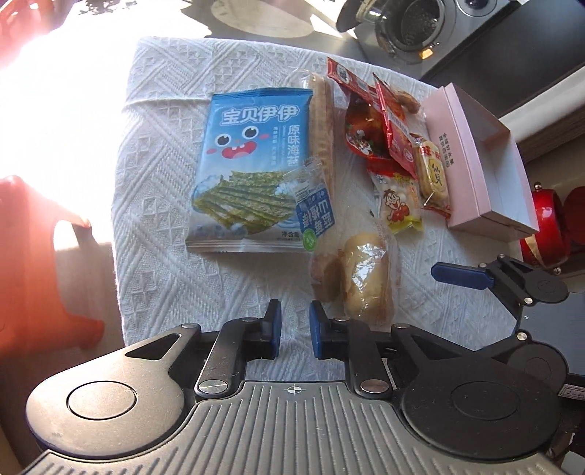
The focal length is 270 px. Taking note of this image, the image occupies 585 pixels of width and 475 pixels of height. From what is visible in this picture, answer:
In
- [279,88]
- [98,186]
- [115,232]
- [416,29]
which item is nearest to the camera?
[115,232]

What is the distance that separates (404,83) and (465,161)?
171 millimetres

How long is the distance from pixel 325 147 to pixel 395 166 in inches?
3.82

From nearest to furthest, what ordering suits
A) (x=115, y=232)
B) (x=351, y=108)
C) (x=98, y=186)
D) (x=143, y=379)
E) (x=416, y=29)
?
(x=143, y=379)
(x=115, y=232)
(x=351, y=108)
(x=98, y=186)
(x=416, y=29)

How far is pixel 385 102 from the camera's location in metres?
0.276

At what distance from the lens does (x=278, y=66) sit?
261 millimetres

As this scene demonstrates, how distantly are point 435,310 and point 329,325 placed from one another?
221mm

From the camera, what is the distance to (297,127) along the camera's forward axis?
0.214 meters

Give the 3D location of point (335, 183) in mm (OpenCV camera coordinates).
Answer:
(40, -54, 251)

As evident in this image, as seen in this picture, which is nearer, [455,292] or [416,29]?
[455,292]

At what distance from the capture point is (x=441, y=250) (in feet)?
0.949

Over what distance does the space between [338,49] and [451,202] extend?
48.29 inches

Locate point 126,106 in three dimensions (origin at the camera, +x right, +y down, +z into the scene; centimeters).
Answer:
(-15.0, -12.1, 18.9)

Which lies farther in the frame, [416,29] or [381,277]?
[416,29]

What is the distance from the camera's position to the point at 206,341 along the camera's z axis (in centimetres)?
8.7

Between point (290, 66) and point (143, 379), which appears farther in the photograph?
point (290, 66)

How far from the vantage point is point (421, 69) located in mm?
877

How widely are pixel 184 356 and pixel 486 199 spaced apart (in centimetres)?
32.0

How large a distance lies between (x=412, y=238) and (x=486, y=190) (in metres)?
0.111

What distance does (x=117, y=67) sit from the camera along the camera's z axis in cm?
70.3

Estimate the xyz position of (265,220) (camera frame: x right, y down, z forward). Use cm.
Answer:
(-1.9, -1.4, 18.5)

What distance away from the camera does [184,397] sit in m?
0.054

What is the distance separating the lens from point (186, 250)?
188mm
